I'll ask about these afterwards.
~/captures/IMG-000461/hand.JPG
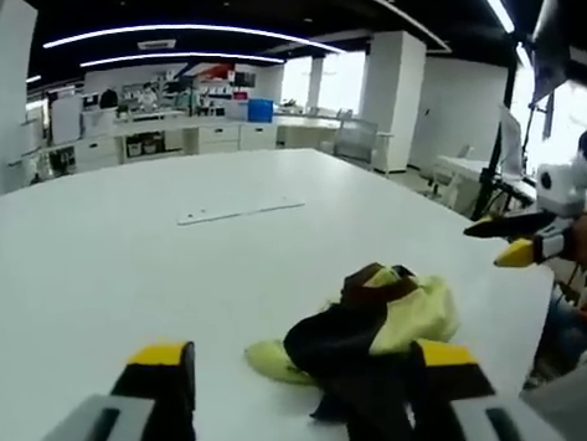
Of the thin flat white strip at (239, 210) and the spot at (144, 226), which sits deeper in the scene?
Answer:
The farther one is the thin flat white strip at (239, 210).
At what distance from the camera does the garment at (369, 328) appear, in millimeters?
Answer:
Approximately 214 millimeters.
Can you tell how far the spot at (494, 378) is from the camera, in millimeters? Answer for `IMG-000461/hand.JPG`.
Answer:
Maybe 204 millimeters.
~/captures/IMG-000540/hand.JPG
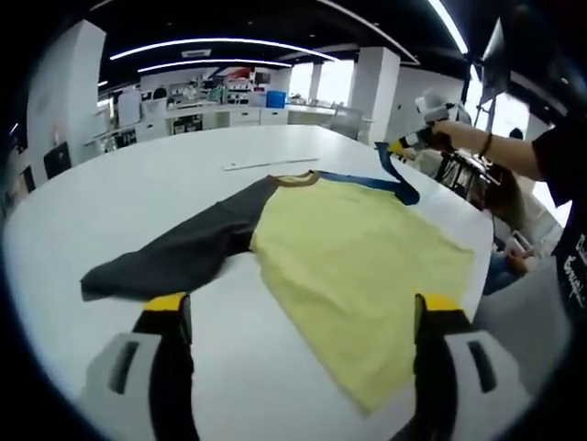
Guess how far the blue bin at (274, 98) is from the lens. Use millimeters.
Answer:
The depth is 2234 millimeters.
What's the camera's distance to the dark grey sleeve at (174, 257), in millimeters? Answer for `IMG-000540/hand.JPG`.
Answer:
Its depth is about 214 millimeters.
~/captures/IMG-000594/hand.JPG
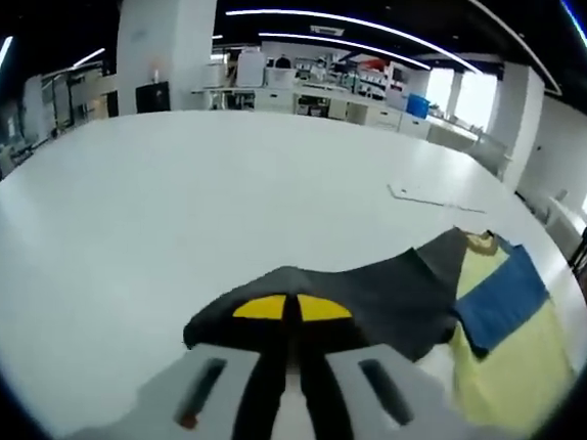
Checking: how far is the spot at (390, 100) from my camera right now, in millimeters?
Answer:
It's 2394 millimeters away.
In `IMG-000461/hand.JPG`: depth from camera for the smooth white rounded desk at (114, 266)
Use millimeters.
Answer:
Its depth is about 342 millimeters.
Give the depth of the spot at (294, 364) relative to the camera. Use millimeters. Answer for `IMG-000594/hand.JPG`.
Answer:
The depth is 151 millimeters.
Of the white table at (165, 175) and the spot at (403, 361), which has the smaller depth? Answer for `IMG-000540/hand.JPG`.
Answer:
the spot at (403, 361)
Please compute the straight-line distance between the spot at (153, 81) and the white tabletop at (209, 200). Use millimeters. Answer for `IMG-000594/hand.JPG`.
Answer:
Straight line: 2374 millimeters.
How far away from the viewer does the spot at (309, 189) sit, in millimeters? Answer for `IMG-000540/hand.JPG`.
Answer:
That's 410 millimeters.
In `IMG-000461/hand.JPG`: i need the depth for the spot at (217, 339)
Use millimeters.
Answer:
257 millimeters, roughly.
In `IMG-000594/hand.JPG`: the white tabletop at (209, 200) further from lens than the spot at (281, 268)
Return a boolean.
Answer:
true
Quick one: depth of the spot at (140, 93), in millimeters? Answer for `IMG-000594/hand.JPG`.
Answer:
1544 millimeters, roughly.
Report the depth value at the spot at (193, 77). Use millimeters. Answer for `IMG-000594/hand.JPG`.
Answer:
Close to 1988 millimeters.
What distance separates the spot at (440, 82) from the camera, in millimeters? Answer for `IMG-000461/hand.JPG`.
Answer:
3762 millimeters.
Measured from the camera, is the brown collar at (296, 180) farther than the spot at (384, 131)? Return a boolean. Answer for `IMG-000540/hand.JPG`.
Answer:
false
